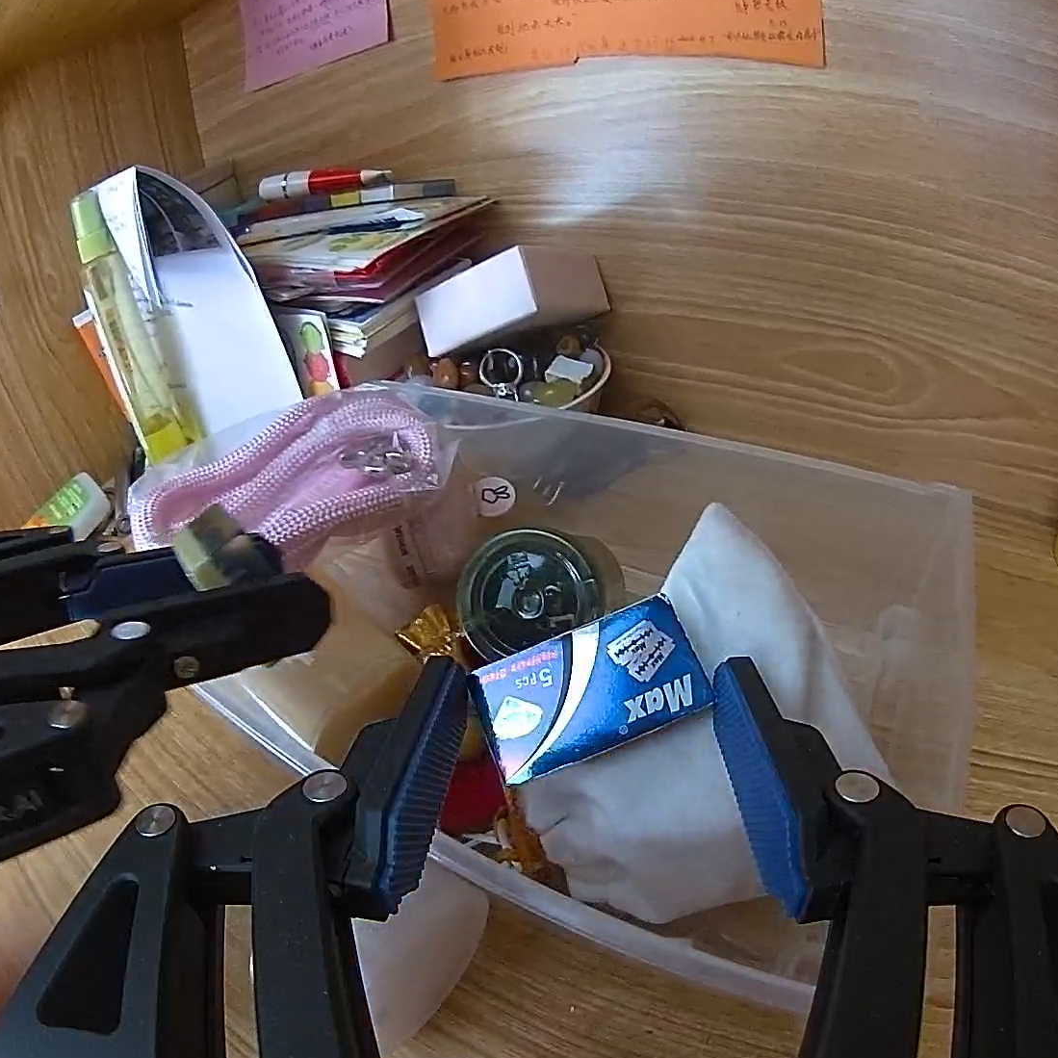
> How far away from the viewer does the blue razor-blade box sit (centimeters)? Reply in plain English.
It's 11.6 centimeters away.
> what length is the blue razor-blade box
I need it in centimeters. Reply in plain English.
It's 4.5 centimeters long.
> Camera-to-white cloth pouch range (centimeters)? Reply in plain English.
The depth is 11.4 centimeters.
